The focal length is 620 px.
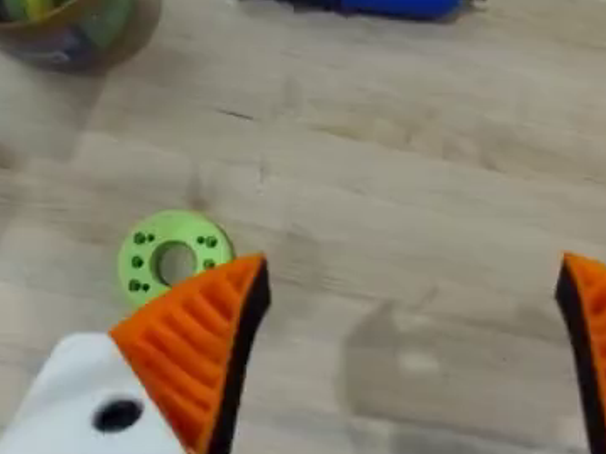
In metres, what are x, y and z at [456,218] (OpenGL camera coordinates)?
(0.143, 0.008, -0.564)

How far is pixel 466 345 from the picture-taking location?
0.542 meters

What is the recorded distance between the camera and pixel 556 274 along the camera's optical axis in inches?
21.55

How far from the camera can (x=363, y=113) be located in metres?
0.590

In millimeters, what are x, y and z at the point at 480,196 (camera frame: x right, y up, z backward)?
(166, 29, -566)

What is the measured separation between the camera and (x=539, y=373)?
53.2cm

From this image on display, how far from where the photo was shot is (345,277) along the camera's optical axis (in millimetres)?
562

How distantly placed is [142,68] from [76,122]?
0.078 metres

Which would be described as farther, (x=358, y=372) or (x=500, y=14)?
(x=500, y=14)

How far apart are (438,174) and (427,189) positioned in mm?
18

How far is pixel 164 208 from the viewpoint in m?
0.588

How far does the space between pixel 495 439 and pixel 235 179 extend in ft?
1.094

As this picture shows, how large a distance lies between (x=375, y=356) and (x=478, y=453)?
4.90 inches

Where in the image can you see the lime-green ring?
(169, 255)

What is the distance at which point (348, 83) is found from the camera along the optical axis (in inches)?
23.50

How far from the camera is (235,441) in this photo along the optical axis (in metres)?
0.545

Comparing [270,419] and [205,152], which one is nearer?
[270,419]
